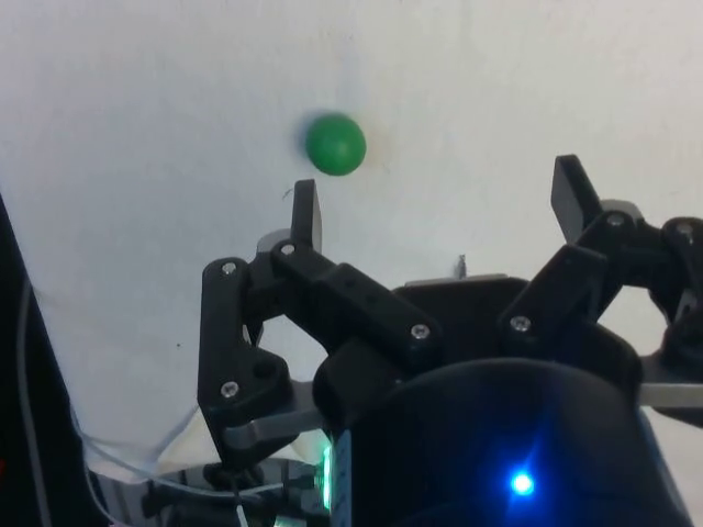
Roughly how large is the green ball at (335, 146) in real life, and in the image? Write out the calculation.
Physical size ≈ 4.1 cm
Endpoints: (335, 114), (335, 175)
Apparent size = 175 - 114 = 61 px
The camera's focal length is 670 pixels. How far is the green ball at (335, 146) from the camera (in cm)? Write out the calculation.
Distance = focal length · physical size / apparent size = 670 · 4.1 / 61 = 45.0 cm
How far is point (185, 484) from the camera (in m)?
0.80
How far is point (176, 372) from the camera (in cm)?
67.6
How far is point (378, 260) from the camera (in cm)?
57.8
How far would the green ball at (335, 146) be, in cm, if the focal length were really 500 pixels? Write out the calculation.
Distance = focal length · physical size / apparent size = 500 · 4.1 / 61 = 33.6 cm
